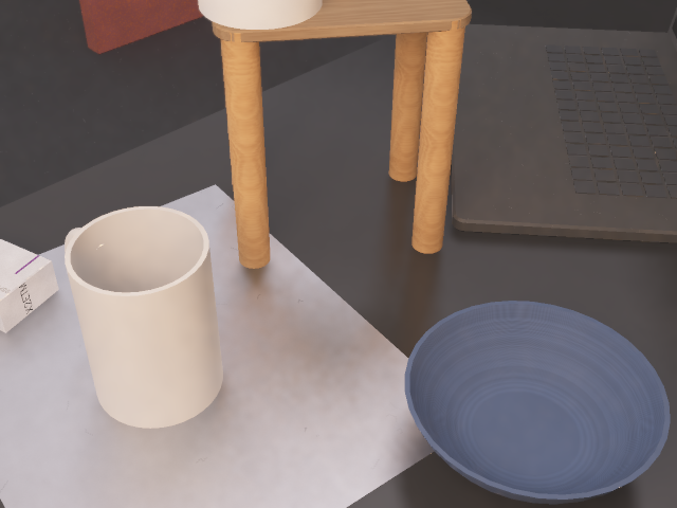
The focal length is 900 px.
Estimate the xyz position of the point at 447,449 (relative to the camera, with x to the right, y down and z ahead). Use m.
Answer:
(0.064, 0.114, 0.526)

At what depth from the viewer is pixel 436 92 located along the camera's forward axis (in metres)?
0.602

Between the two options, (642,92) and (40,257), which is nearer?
(40,257)

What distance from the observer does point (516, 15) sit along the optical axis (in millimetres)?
1019

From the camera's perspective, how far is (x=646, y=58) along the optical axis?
0.913 metres

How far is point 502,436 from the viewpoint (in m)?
0.549

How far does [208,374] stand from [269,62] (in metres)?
2.380

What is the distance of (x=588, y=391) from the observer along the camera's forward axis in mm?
568

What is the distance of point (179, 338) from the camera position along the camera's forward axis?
519 mm

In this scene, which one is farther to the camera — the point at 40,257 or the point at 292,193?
the point at 292,193

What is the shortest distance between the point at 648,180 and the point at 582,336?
228mm

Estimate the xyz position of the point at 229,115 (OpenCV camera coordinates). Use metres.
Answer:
(-0.073, -0.092, 0.598)

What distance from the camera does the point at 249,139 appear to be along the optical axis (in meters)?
0.603

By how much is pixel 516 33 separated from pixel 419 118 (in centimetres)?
28.6

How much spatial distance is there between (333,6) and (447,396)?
0.259m

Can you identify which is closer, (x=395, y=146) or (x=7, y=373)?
(x=7, y=373)

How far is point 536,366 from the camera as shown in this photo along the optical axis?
585mm
